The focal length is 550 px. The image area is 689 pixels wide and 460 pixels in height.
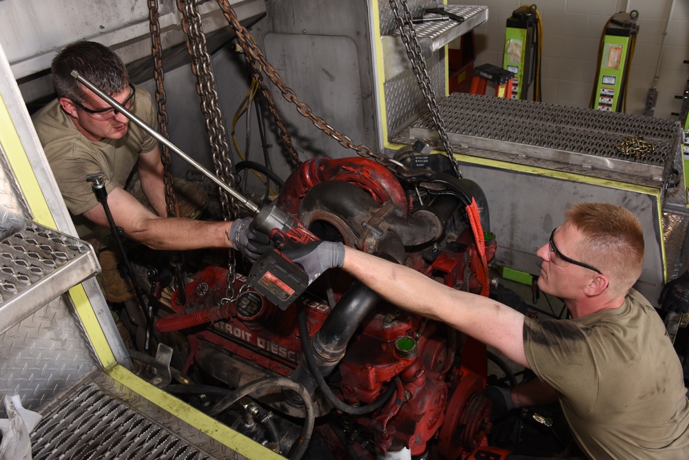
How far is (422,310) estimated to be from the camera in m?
1.98

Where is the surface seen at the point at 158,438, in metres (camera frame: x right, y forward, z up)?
(-0.52, 1.54, -0.59)

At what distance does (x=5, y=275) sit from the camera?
1194 millimetres

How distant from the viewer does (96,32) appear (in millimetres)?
2420

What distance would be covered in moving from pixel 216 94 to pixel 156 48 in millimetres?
353

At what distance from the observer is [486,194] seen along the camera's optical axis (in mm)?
3184

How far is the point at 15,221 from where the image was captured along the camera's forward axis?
149 cm

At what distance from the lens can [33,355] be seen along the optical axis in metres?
1.62

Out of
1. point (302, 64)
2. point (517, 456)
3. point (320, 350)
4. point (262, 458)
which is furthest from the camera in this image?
point (302, 64)

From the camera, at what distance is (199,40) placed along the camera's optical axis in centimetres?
213

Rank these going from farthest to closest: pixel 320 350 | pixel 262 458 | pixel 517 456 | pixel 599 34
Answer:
pixel 599 34 > pixel 517 456 > pixel 320 350 > pixel 262 458

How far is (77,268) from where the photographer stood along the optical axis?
49.3 inches

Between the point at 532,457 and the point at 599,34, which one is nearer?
the point at 532,457

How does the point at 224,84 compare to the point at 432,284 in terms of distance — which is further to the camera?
the point at 224,84

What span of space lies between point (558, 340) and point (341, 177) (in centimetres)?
107

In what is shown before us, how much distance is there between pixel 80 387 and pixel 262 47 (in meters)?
2.59

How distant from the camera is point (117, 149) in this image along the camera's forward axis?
288 centimetres

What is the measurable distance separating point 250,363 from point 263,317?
1.12 feet

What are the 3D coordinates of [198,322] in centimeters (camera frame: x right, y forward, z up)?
(-67, 253, -43)

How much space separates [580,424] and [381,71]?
2201 mm

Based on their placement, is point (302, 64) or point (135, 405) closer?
point (135, 405)

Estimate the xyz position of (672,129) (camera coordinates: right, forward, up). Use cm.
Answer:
(191, 321, 59)

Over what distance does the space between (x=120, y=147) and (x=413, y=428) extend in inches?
79.7
